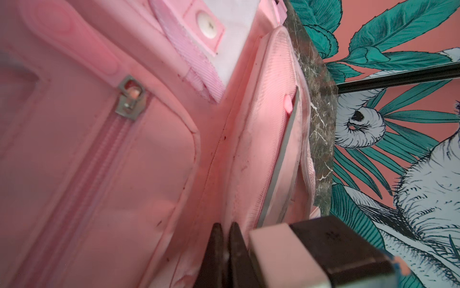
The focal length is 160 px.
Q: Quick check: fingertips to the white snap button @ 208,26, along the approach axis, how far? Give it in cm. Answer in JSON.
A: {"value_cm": 5.0}
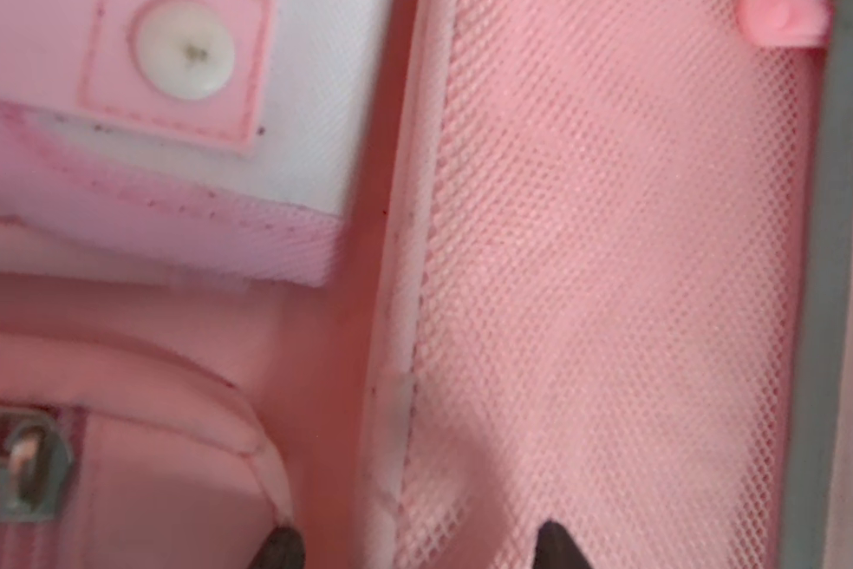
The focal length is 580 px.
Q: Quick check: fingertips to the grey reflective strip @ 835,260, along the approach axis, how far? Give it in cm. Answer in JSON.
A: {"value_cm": 5.2}
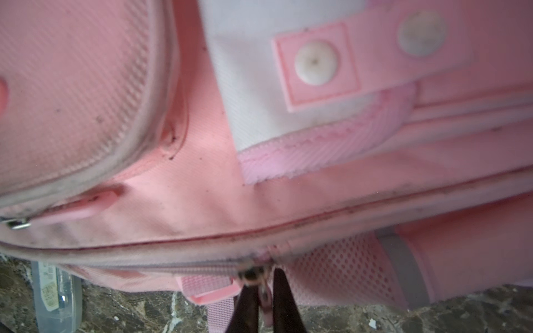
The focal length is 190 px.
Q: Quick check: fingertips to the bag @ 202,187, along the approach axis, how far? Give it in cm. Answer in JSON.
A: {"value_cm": 0.6}
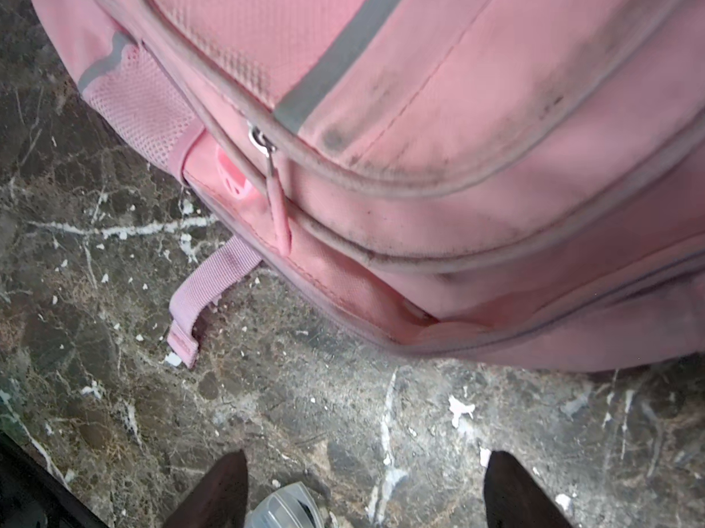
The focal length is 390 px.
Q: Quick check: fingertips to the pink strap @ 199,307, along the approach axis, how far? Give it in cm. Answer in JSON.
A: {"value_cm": 12.1}
